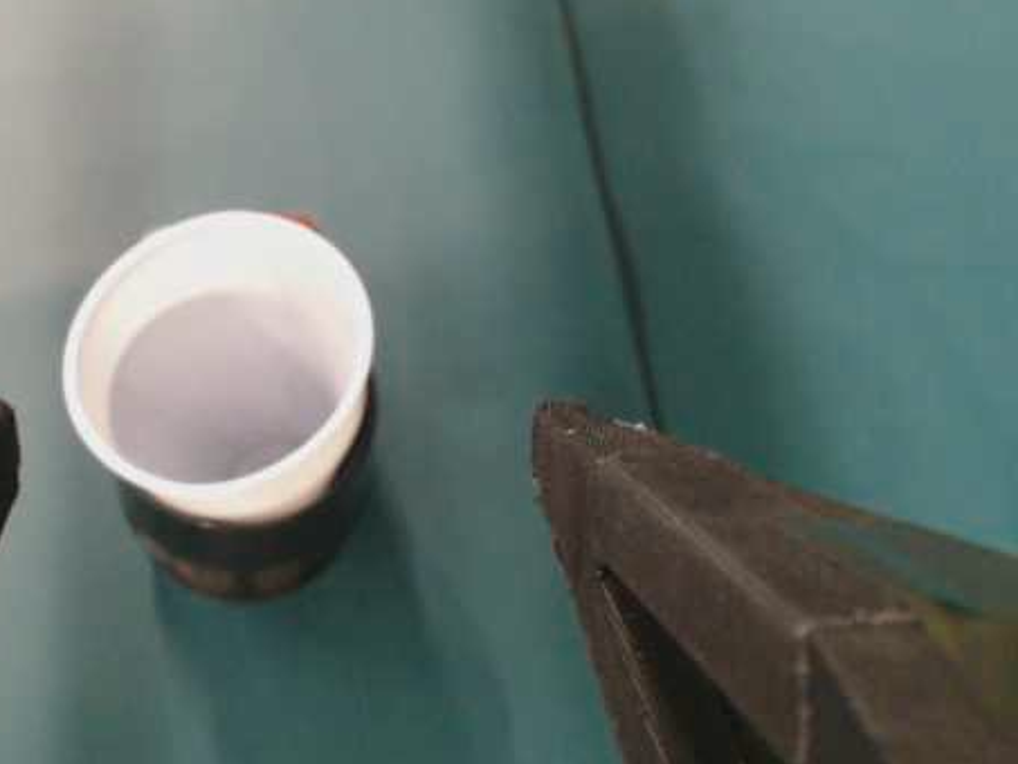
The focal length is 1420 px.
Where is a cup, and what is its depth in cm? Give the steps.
Pixel: (221, 340)
Edges: (219, 212), (219, 592)
Size in pixels = 592 − 212 = 380 px
Real size ≈ 10.6 cm
Depth = focal length × real size ÷ size in pixels = 1420 × 10.6 ÷ 380 = 39.6 cm
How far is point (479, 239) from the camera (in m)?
0.47
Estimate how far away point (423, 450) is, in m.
0.43
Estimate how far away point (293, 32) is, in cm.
50.8
